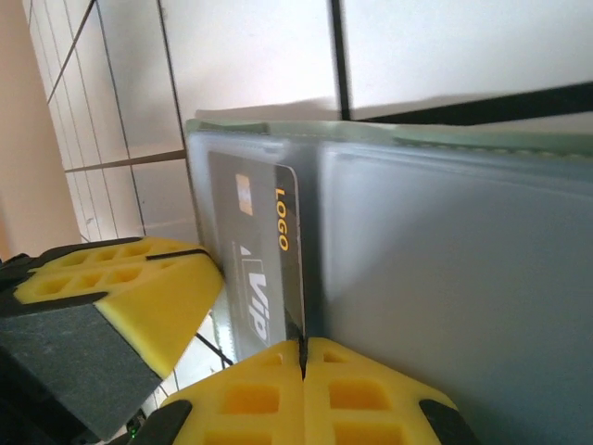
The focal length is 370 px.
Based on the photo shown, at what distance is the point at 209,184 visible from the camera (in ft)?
0.437

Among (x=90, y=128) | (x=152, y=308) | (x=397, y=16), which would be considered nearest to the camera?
(x=397, y=16)

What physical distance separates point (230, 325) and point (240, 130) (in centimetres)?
7.9

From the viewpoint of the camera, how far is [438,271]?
0.213ft

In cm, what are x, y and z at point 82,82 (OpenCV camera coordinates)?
(-18.1, -12.2, 30.7)

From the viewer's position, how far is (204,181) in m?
0.136

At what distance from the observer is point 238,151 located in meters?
0.110

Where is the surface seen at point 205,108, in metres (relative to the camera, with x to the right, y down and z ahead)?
(-0.034, -0.044, 0.137)

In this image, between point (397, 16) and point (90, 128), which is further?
point (90, 128)

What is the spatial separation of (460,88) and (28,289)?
137mm

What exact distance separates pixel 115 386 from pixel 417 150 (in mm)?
116

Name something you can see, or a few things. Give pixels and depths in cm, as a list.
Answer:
- holder (445, 279): 6.4 cm
- credit card (264, 251): 10.8 cm

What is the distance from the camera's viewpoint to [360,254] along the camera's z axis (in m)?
0.079

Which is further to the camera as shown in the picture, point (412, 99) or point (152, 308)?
point (152, 308)

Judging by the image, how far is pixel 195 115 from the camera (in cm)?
14.5

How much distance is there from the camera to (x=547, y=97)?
0.052 m

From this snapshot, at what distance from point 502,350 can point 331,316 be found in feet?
0.133

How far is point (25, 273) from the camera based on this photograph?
130mm
